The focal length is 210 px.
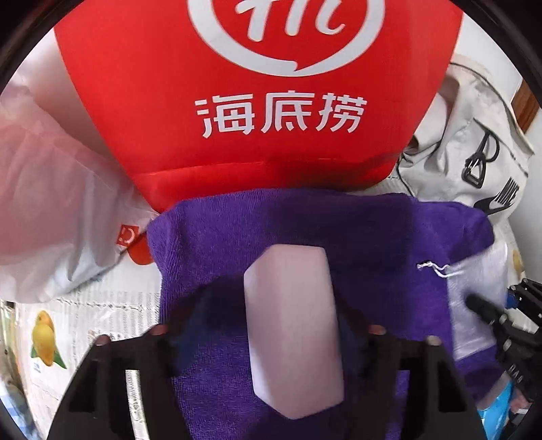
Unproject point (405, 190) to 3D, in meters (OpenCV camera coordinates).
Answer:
(0.161, -0.053, 0.200)

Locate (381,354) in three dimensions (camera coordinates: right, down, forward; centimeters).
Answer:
(4.3, 4.5, 6.0)

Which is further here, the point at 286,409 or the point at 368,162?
the point at 368,162

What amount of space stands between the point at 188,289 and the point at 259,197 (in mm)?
74

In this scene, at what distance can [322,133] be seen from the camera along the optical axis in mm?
114

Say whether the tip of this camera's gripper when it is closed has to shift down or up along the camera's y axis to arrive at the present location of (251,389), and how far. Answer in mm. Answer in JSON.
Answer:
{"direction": "down", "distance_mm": 58}

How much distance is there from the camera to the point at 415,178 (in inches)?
7.21

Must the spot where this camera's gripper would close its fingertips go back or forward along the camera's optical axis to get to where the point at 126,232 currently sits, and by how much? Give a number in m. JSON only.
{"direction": "forward", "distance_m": 0.021}

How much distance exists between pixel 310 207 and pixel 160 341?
0.384 feet

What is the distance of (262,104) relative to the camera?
0.303 ft

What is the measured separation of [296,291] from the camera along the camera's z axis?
0.09m

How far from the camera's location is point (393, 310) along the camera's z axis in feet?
0.45

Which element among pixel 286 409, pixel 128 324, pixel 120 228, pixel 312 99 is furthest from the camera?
pixel 120 228

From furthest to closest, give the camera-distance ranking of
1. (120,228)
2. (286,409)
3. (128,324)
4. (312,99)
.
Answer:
(120,228) > (128,324) > (312,99) > (286,409)

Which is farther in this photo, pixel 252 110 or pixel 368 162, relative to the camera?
pixel 368 162

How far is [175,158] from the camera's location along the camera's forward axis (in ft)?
0.38

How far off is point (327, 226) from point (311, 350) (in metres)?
0.08

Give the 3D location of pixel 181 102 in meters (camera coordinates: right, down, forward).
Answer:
(-0.044, -0.067, 0.082)

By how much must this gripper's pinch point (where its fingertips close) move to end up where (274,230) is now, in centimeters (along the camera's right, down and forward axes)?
(0.5, -3.8, 0.3)

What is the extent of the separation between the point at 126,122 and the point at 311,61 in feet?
0.33

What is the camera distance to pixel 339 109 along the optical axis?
98 millimetres

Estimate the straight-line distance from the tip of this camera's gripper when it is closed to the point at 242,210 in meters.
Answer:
0.05

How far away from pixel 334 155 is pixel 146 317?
7.23 inches

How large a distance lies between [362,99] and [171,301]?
0.529 feet

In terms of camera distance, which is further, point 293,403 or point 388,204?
point 388,204

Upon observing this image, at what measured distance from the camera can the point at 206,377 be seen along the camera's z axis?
9.5cm

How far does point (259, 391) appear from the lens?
87mm
